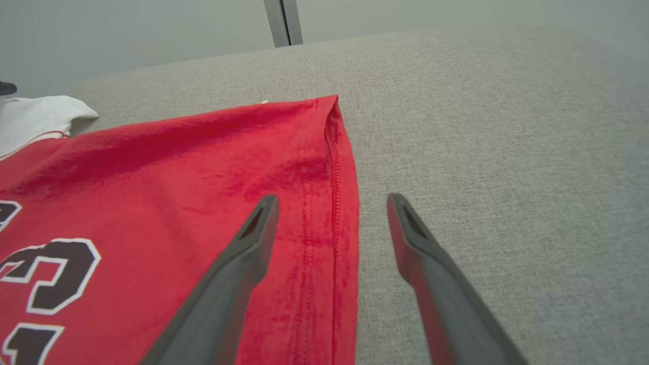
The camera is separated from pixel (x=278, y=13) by 657 mm.
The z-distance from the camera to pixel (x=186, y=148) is 194 mm.
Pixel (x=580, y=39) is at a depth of 305 mm.
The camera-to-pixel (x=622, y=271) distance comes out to 126 mm.
